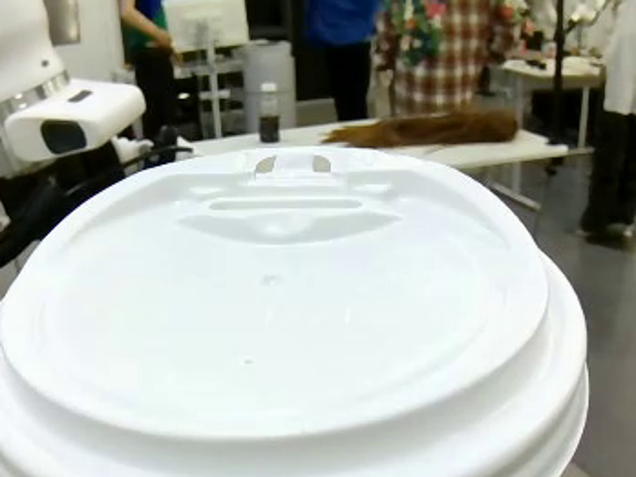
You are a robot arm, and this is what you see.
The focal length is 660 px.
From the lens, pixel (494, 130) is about 2.06 m away.
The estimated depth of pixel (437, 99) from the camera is 2.45 m.
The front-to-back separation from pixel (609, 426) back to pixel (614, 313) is 0.75 m.
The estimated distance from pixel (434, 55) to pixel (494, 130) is 0.47 m.
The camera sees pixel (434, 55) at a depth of 2.37 m.
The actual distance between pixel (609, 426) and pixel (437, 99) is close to 1.33 m.
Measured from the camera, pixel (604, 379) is 2.38 m away.
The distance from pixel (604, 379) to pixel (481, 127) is 1.10 m.
